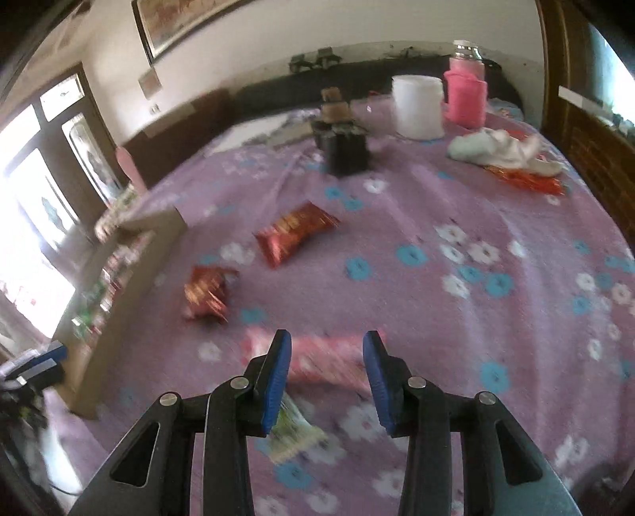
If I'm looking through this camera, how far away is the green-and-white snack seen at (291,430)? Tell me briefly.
The estimated depth of the green-and-white snack seen at (291,430) from the camera is 11.9 cm.
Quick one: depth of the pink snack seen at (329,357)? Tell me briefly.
Along the camera's viewing axis, the pink snack seen at (329,357) is 15.6 cm out.
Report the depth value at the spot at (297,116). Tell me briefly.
Looking through the camera, the spot at (297,116) is about 53.2 cm away.
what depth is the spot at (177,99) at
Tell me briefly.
From the lens, the spot at (177,99) is about 154.2 cm away.
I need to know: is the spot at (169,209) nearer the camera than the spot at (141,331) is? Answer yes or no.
No.
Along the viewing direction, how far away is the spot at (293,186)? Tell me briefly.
In camera coordinates, the spot at (293,186) has a depth of 30.0 cm.
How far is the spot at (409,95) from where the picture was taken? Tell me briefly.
The depth of the spot at (409,95) is 28.1 cm.
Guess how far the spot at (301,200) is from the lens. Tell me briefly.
The spot at (301,200) appears at a camera distance of 27.7 cm.
